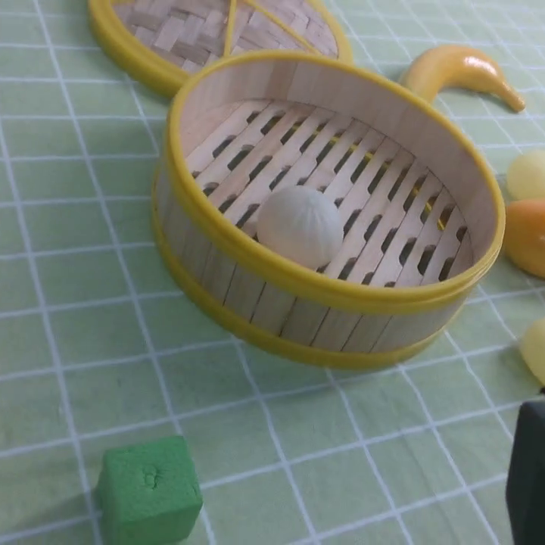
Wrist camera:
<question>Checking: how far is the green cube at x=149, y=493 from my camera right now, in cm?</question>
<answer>Approx. 28.0 cm.</answer>
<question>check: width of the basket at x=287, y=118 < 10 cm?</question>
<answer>No.</answer>
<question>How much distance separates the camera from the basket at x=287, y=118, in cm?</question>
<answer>Approx. 49.5 cm.</answer>
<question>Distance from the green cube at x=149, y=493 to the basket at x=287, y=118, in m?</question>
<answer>Approx. 0.302 m.</answer>
